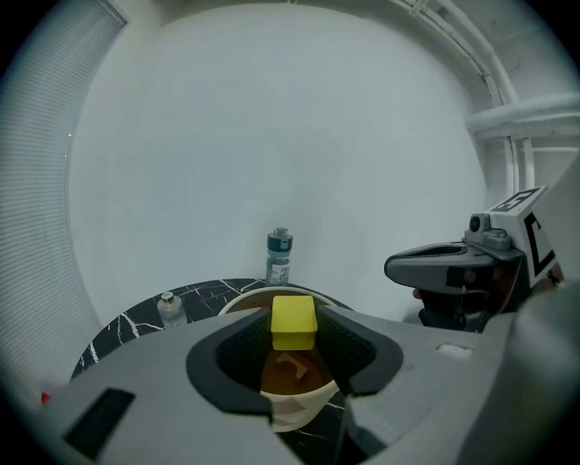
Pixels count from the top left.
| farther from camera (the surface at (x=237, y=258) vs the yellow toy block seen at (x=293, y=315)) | the surface at (x=237, y=258) |
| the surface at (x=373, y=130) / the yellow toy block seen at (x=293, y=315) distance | 87.9cm |
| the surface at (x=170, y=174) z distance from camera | 57.2cm |
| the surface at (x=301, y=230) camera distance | 67.5cm |
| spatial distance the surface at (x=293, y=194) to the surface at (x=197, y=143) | 53.3cm |
